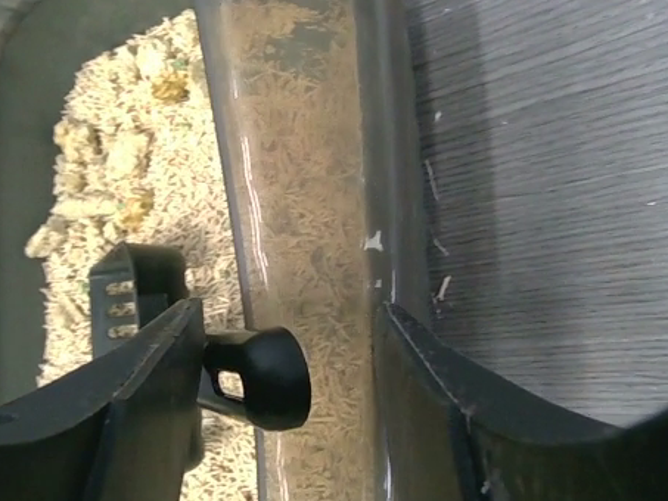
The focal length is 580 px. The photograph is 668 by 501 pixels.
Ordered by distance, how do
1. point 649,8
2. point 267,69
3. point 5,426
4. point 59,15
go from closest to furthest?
point 5,426
point 267,69
point 649,8
point 59,15

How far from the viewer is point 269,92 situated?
149 mm

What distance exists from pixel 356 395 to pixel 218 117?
82mm

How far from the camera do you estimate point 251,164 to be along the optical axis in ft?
0.480

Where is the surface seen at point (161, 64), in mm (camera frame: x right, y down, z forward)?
(-90, -97, 296)

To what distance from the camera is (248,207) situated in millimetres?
147

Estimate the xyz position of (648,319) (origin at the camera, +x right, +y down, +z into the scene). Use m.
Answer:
(0.098, 0.021, 0.186)

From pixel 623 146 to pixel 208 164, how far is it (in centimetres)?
17.9

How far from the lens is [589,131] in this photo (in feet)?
0.648

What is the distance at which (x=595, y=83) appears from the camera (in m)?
0.197

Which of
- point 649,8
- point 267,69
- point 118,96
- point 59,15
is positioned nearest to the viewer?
point 267,69

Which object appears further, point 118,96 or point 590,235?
point 118,96

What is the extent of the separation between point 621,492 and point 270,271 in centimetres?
11.2

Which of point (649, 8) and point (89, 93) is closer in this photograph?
point (649, 8)

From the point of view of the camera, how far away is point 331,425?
0.500ft

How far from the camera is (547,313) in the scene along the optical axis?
20.3 centimetres

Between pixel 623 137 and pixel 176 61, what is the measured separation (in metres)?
0.211

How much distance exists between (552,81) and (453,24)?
46 millimetres

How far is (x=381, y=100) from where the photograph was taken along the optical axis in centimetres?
16.7

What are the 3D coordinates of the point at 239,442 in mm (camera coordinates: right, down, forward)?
(-42, 84, 252)

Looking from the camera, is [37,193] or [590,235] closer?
[590,235]

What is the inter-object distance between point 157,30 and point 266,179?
0.195 meters

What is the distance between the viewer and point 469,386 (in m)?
0.091
